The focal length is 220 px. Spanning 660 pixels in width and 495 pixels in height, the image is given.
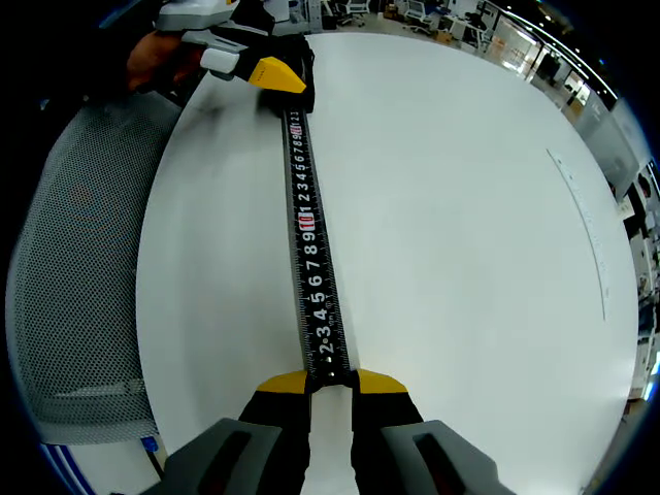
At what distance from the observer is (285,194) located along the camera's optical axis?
0.161m

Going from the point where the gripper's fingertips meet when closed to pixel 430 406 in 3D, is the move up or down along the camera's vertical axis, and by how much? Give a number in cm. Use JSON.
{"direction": "down", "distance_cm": 4.1}

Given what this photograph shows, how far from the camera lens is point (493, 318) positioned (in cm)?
13.4

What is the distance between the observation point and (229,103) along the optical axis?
8.07 inches

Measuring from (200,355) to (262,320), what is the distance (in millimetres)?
59

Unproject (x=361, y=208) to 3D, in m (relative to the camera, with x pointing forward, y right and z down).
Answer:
(0.157, 0.021, -0.040)

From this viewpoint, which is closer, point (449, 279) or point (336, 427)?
point (336, 427)

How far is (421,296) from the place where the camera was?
5.52 inches

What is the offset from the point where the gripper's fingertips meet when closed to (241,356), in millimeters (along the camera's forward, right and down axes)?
(5, -66, 2)

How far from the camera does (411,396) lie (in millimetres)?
122

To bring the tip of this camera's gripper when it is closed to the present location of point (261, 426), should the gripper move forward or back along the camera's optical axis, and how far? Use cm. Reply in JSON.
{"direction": "back", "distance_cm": 7.2}

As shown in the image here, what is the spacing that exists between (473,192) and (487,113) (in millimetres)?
187

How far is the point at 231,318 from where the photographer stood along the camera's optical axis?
13.7 centimetres

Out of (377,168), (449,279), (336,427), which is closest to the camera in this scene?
(336,427)

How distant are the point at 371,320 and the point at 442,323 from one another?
5.2 centimetres

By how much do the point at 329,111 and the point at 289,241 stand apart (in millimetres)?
152

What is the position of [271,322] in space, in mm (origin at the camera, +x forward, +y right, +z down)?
(137, -40, 39)

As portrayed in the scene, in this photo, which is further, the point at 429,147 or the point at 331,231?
the point at 429,147

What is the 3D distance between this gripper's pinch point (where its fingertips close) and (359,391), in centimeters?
4.4

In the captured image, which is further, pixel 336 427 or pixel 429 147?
pixel 429 147

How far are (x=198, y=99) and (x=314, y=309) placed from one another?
35.9 cm

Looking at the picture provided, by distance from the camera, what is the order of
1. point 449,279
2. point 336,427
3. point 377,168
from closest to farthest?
1. point 336,427
2. point 449,279
3. point 377,168

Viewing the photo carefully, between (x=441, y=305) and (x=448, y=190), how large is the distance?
9.9 cm

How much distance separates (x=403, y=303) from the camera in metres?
0.139

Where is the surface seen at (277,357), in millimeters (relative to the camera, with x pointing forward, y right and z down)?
(131, -36, 62)

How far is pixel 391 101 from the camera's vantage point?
0.643 ft

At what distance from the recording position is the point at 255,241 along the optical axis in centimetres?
15.2
